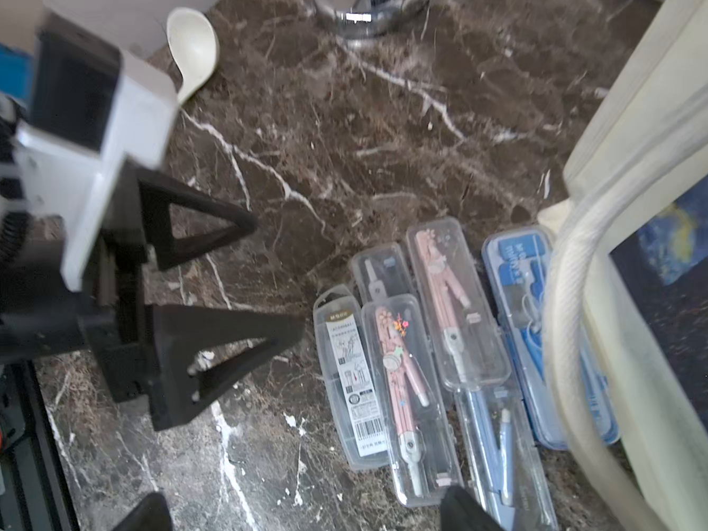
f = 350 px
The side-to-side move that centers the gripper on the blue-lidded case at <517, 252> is 17 cm to the right.
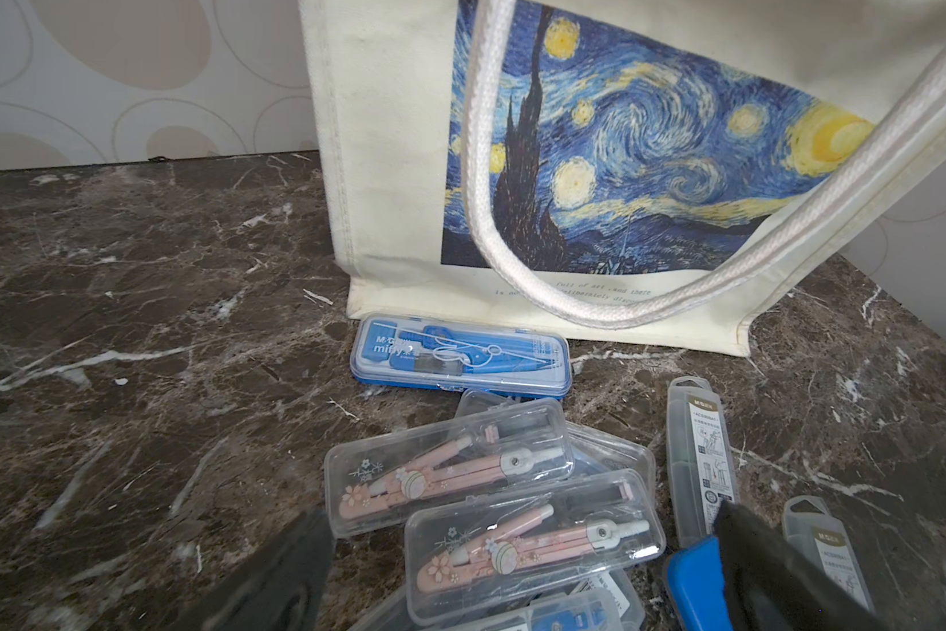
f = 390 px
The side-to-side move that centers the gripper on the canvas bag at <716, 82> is 10 cm to the right.
